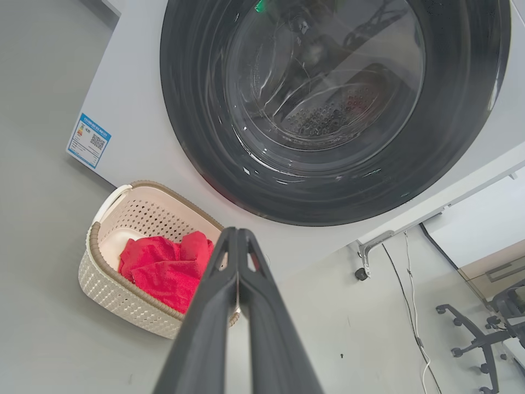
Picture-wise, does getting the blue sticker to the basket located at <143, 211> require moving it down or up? down
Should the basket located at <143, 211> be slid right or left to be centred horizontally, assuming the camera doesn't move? right
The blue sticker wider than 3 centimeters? Yep
